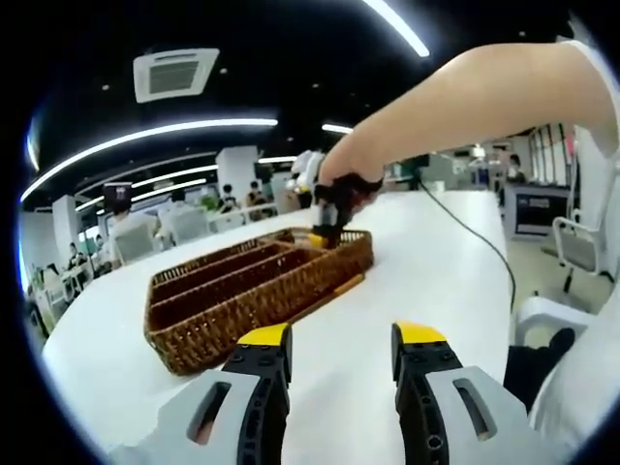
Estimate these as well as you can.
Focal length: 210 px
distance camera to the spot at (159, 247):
1530 millimetres
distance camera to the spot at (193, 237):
1845 millimetres
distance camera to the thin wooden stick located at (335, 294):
250 millimetres
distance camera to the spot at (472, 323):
150 millimetres
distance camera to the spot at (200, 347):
141 millimetres
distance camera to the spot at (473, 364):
104 millimetres
